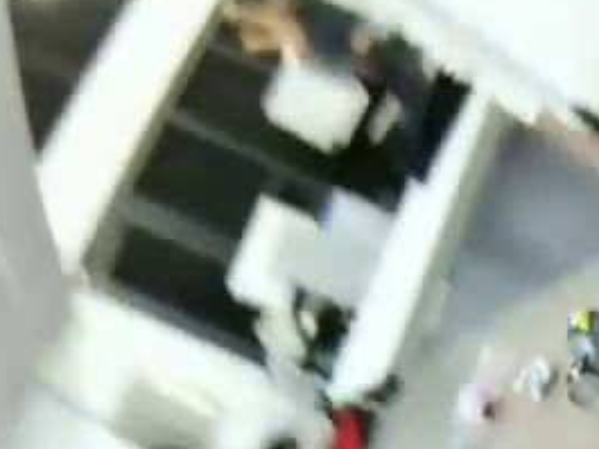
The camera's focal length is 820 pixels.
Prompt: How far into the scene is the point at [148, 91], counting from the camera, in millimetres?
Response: 5414

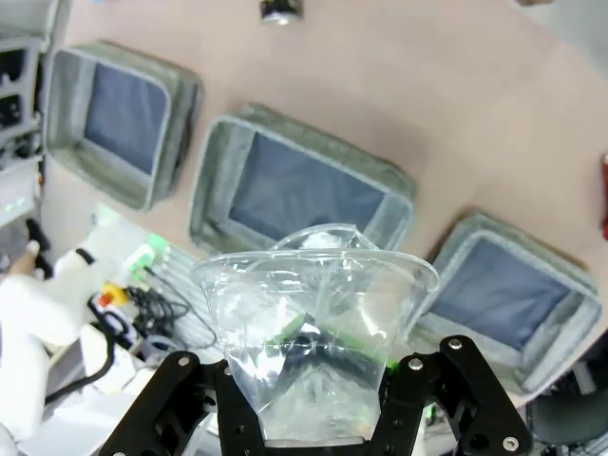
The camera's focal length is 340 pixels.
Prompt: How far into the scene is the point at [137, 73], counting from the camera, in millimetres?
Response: 426

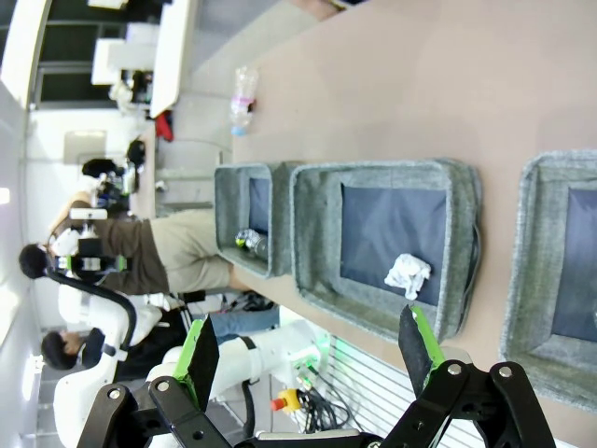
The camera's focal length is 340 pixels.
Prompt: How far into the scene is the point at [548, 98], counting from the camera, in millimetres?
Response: 278

